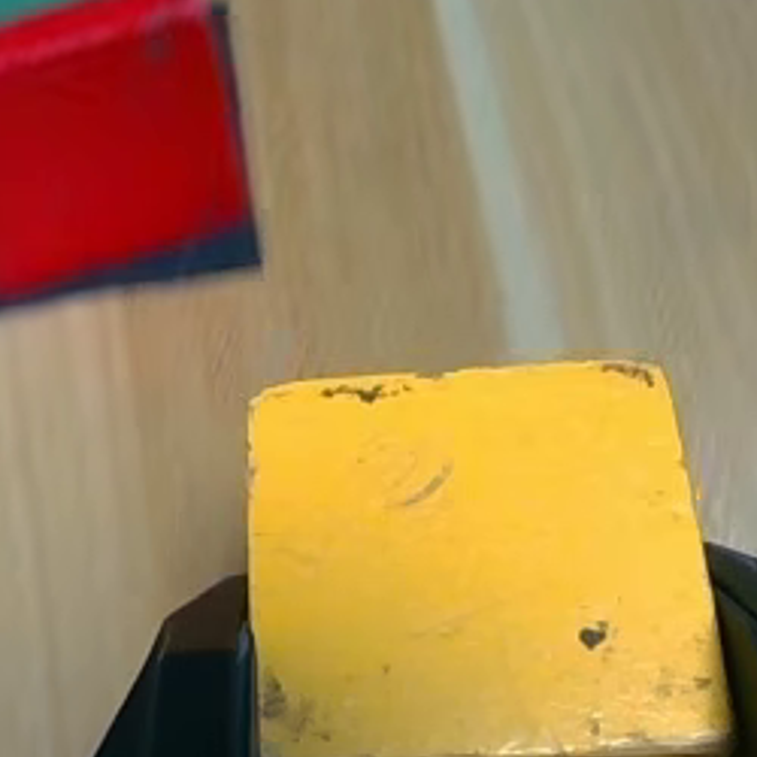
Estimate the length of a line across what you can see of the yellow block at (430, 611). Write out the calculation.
Physical size ≈ 4.1 cm
Opposite edges: (248, 626), (710, 590)
Apparent size = √((710 − 248)² + (626 − 590)²) = 463 px
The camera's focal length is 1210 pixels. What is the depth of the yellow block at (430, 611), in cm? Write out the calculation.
Depth = focal length × physical size / apparent size = 1210 × 4.1 / 463 = 10.7 cm
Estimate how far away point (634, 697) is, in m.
0.102
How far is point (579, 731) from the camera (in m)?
0.101
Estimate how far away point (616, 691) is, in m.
0.102
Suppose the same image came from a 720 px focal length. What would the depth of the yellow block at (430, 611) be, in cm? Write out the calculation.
Depth = focal length × physical size / apparent size = 720 × 4.1 / 463 = 6.4 cm
